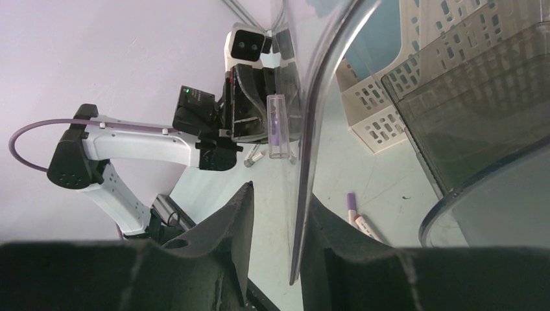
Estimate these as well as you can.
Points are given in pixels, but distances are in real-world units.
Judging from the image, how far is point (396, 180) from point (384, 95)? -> 14.8 cm
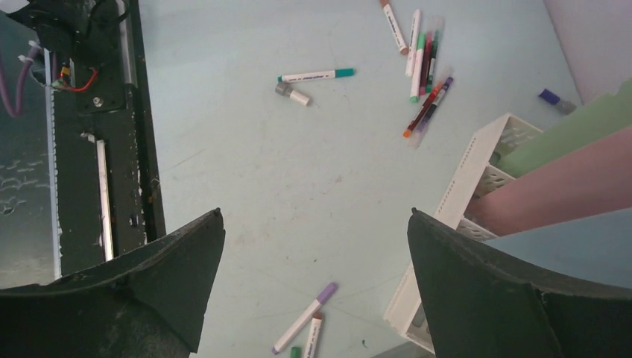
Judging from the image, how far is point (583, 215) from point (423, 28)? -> 37.6 cm
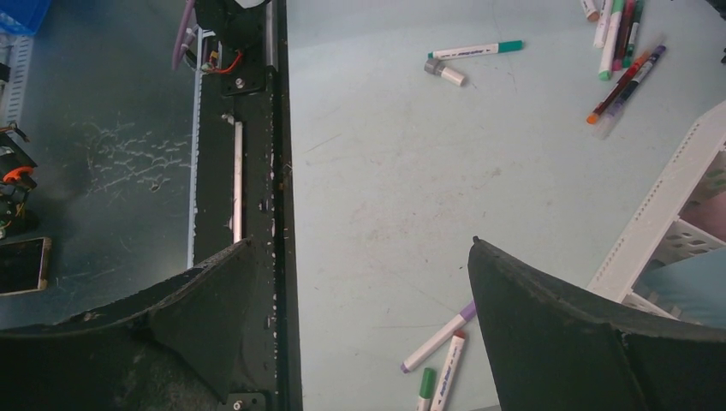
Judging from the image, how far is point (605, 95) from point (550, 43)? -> 10.0 cm
